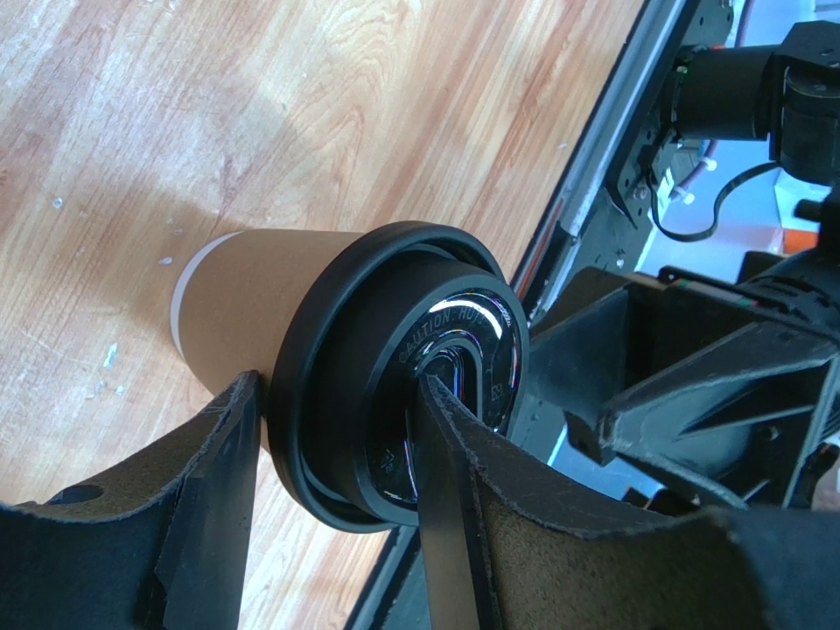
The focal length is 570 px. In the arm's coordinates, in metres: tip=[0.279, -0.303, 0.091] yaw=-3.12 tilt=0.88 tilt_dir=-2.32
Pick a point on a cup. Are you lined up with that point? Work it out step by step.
Cup: at (257, 295)
Going straight down, the gripper lands at: (336, 392)
Offset right in the picture ≈ -0.009 m
Offset up in the picture ≈ 0.022 m
Picture right, in the arm's axes = (cos(yaw), sin(yaw)) = (cos(-3.12), sin(-3.12)) = (-1.000, -0.022)
Picture up, in the arm's axes = (-sin(yaw), cos(yaw)) = (0.022, -1.000)
Move = offset right × picture right + offset up × picture up = -0.009 × (-1.000, -0.022) + 0.022 × (0.022, -1.000) = (0.009, -0.022) m
Target = tip + move = (0.279, -0.303) + (0.009, -0.022) = (0.288, -0.325) m
Distance to move = √(0.009² + (-0.022)²) = 0.024 m
Lined up (within 0.02 m)? 0.024 ≥ 0.02, so no
